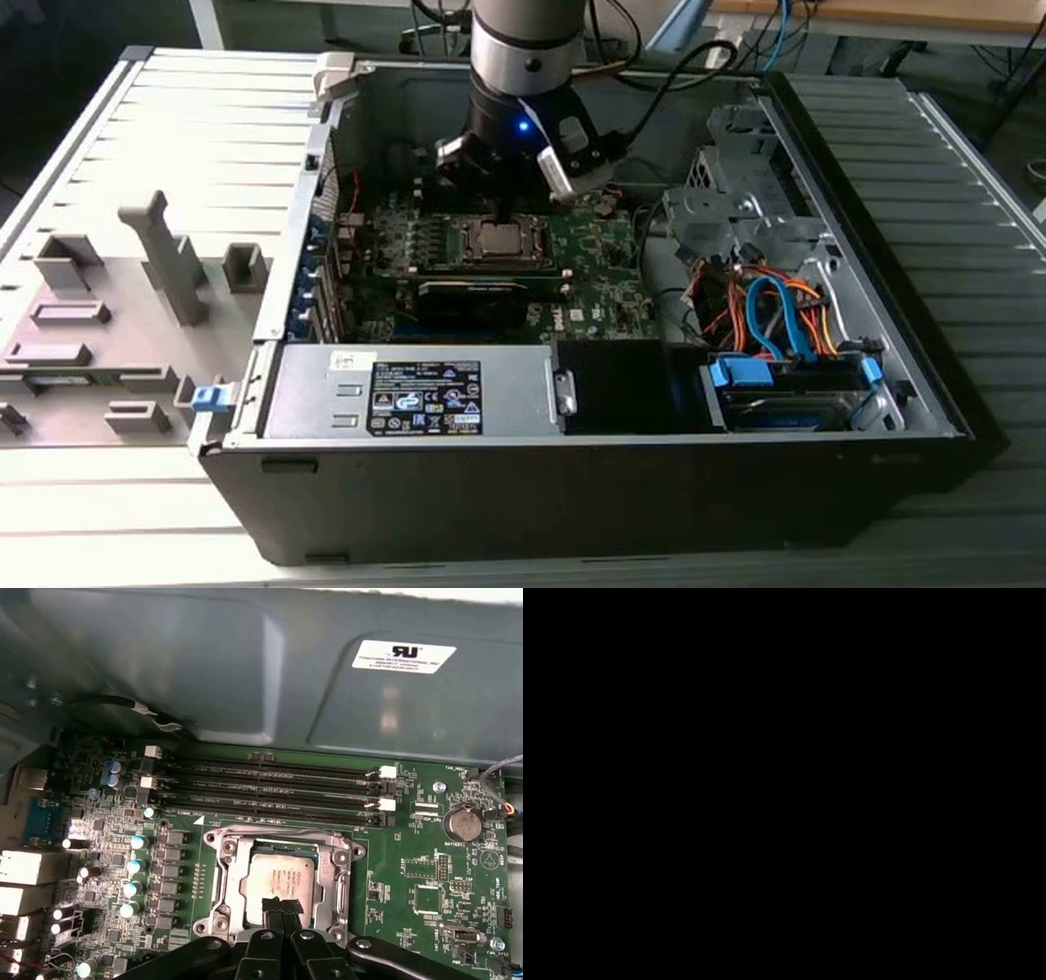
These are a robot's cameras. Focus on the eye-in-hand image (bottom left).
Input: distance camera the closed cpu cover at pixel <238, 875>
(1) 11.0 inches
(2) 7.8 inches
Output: (2)
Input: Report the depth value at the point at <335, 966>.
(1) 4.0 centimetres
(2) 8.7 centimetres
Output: (2)
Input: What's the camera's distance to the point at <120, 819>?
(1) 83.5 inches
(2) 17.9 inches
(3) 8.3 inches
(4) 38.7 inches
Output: (3)
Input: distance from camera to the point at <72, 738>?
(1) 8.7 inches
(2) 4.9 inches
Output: (1)
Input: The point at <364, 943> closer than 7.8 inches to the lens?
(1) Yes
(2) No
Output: (1)
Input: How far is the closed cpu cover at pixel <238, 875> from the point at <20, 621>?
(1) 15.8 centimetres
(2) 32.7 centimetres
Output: (1)
